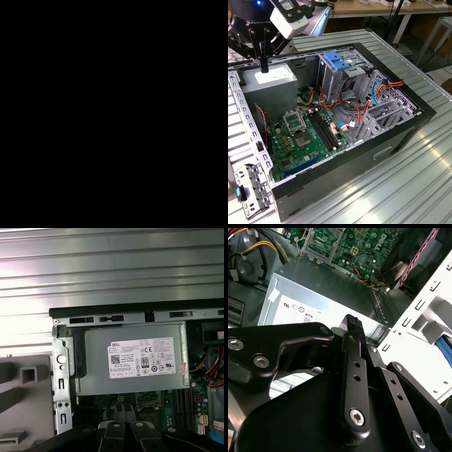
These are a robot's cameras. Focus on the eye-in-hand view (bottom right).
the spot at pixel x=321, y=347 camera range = 4.3 inches
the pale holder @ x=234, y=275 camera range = 12.7 inches
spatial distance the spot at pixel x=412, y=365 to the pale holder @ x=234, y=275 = 16.8 inches
